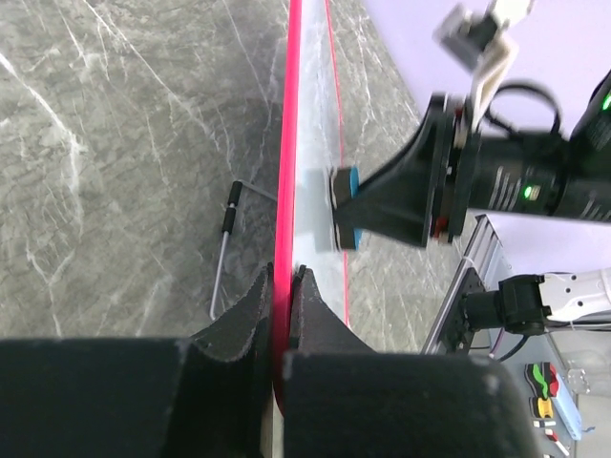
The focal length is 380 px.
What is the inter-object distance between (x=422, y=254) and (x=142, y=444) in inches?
24.71

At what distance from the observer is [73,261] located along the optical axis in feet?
0.91

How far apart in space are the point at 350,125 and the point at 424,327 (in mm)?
330

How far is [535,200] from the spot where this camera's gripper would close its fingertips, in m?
0.19

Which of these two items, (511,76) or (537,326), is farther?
(511,76)

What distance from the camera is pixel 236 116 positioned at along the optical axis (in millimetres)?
423

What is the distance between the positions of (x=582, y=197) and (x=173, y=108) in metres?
0.35

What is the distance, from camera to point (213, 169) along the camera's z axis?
384 millimetres

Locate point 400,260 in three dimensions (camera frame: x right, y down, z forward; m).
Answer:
(0.147, 0.045, 0.571)

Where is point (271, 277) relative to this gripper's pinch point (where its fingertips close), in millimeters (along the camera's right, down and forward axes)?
(-5, -2, -20)

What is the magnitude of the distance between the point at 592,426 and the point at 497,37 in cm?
100.6

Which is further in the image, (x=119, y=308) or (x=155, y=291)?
(x=155, y=291)

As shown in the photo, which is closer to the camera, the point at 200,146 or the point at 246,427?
the point at 246,427

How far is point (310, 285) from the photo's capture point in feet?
0.40

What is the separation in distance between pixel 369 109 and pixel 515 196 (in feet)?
1.39

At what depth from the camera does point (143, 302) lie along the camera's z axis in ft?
1.00

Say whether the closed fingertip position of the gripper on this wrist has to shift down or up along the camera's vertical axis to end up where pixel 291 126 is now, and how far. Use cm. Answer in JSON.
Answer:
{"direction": "up", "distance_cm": 6.1}

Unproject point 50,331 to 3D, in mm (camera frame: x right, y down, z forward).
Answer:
(-176, 70, 256)

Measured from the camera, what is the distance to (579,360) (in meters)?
0.97

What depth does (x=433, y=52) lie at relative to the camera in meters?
0.74

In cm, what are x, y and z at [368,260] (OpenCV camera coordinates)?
(9.0, 4.0, 52.0)

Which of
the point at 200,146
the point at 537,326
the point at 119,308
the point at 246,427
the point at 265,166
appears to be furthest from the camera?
the point at 537,326

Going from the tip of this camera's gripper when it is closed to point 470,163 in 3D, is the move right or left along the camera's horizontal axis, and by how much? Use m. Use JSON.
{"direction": "right", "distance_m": 0.113}

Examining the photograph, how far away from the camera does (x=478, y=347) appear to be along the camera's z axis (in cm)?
66.3

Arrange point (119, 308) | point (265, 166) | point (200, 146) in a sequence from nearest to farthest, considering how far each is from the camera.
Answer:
point (119, 308)
point (200, 146)
point (265, 166)

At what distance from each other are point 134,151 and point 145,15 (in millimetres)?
156

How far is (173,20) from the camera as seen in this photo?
398 mm
